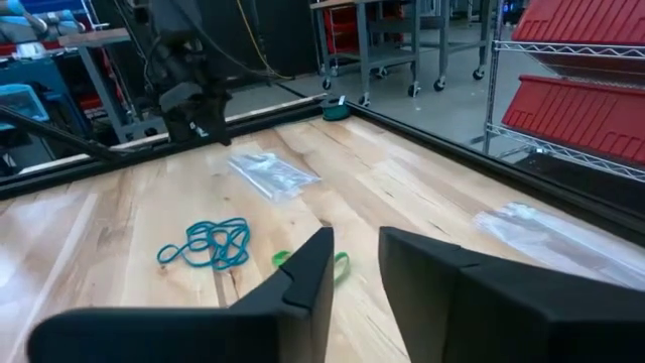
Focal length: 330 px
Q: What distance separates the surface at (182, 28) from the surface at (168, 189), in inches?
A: 9.7 in
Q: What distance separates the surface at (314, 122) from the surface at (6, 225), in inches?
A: 22.1 in
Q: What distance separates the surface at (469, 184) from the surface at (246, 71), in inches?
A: 14.6 in
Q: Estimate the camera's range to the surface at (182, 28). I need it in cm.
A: 43.8 cm or so.
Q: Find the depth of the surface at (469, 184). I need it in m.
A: The camera is 0.418 m from the surface at (469, 184).
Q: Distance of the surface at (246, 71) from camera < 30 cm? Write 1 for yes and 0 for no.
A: 0
